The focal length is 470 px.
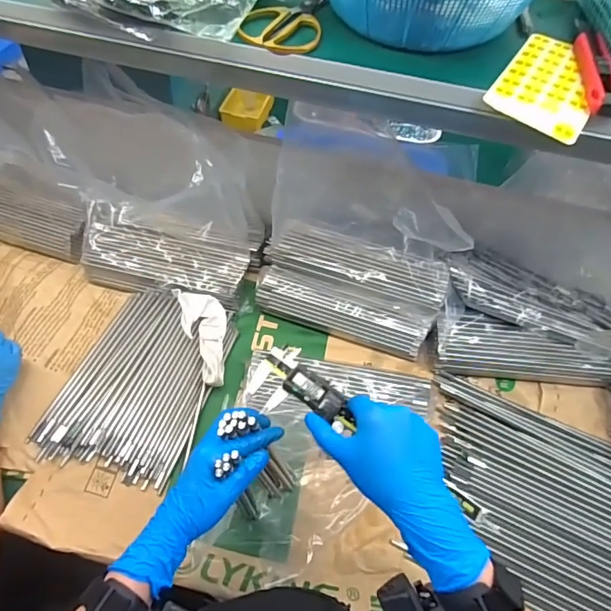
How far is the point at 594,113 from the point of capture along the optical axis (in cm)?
46.3

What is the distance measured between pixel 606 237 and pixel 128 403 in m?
0.708

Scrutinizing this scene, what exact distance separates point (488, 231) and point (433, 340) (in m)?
0.192

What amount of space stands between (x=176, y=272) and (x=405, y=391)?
0.425 m

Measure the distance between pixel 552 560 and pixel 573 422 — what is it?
209 mm

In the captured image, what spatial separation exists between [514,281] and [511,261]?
32 millimetres

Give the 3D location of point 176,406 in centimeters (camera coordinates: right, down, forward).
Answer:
(-19.8, 15.4, 70.3)

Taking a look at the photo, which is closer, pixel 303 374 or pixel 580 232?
pixel 303 374

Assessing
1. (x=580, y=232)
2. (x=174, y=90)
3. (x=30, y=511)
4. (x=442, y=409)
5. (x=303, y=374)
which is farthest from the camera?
(x=174, y=90)

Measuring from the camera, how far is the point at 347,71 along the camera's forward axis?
505 millimetres

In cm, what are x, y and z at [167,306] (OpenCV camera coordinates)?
(-23.2, 0.1, 76.8)

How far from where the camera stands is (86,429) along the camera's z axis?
2.180ft

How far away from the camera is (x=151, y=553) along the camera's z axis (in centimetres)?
39.1

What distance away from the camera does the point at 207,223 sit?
2.568 feet

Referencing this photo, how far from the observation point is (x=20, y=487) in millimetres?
621

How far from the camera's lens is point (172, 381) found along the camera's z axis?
2.334 feet

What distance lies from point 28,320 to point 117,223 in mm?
225

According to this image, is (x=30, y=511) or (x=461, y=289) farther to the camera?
(x=461, y=289)

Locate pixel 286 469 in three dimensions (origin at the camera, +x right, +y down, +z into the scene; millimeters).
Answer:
(-29, 237, 680)

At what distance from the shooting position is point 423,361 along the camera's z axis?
79.0cm

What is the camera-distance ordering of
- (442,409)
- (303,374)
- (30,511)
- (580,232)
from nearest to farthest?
1. (303,374)
2. (30,511)
3. (580,232)
4. (442,409)

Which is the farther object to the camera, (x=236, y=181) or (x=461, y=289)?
(x=461, y=289)

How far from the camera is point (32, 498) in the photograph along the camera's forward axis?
0.611 metres
